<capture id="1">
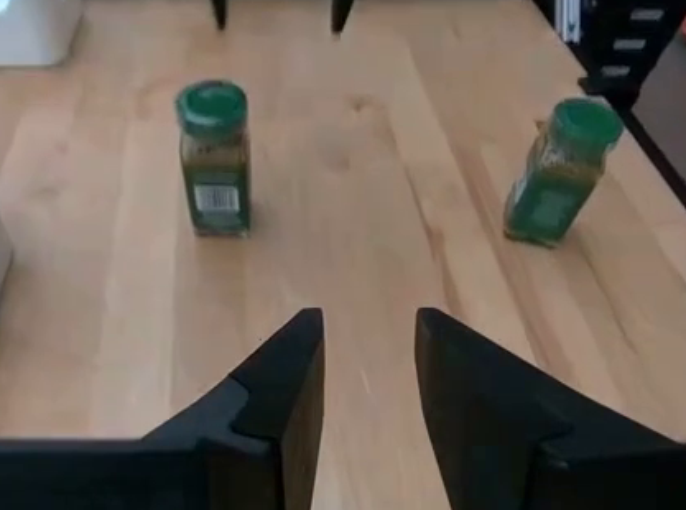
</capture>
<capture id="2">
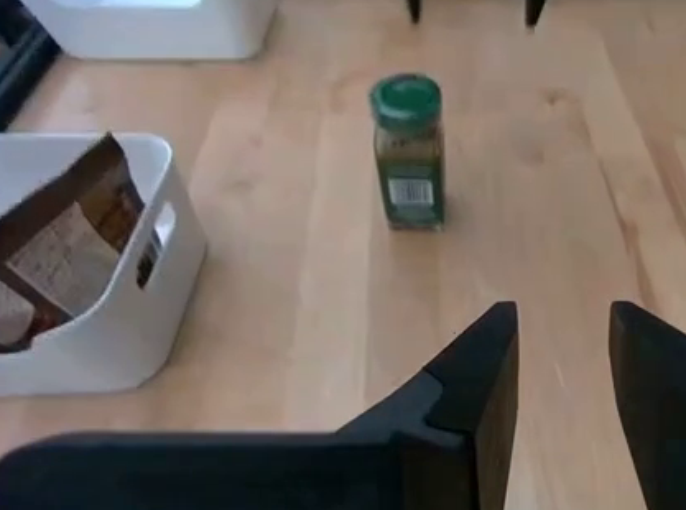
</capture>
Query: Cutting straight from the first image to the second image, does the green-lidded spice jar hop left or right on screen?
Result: right
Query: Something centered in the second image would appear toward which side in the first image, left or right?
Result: left
